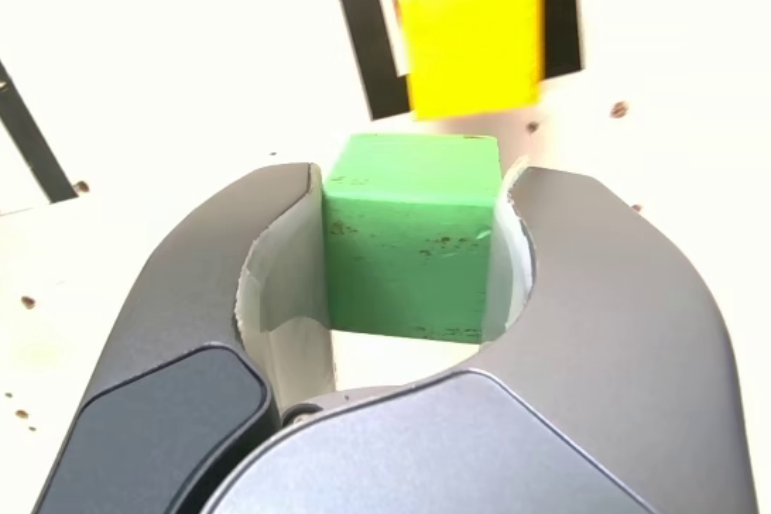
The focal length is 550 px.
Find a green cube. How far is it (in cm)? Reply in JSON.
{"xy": [413, 235], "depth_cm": 10.8}
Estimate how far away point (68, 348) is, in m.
0.371
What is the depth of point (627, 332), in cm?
6.7
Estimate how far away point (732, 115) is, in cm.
24.6
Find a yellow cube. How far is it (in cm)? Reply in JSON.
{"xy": [469, 36], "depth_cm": 16.6}
